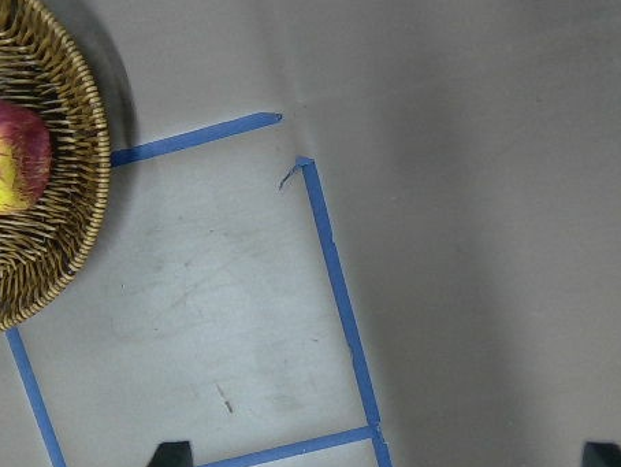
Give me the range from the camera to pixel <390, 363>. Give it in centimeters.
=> 44.7cm
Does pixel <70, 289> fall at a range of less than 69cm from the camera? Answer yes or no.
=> yes
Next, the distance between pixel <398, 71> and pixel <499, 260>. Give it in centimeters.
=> 14.6cm
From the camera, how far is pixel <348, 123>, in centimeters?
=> 42.4cm
